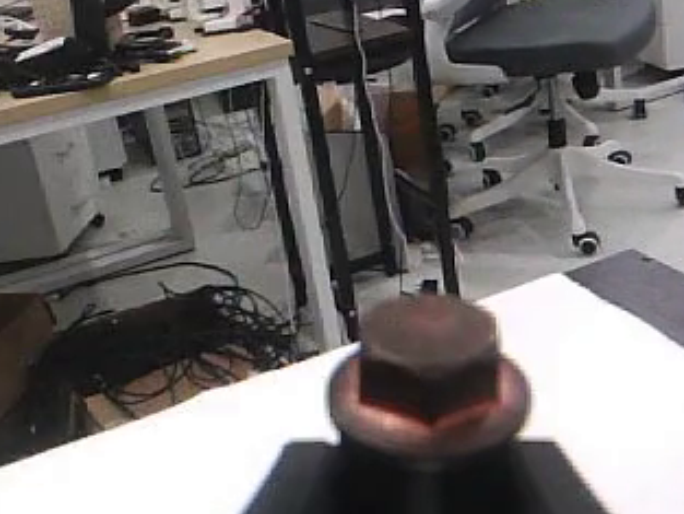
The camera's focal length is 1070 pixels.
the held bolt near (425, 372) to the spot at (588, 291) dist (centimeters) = 72
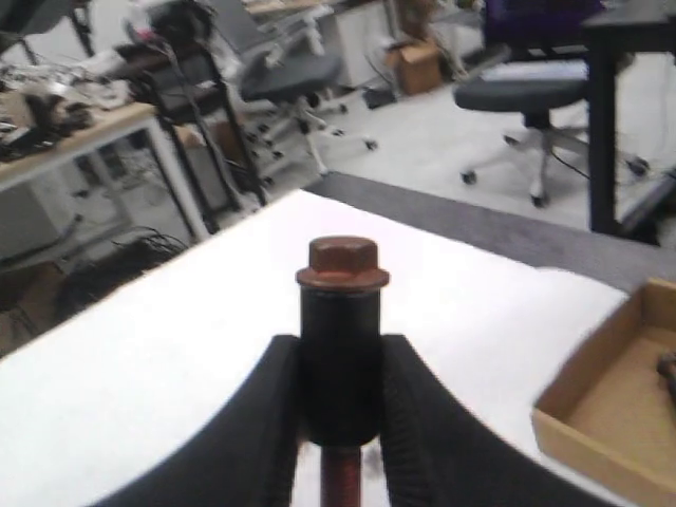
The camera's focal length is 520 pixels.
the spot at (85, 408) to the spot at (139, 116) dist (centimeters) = 133
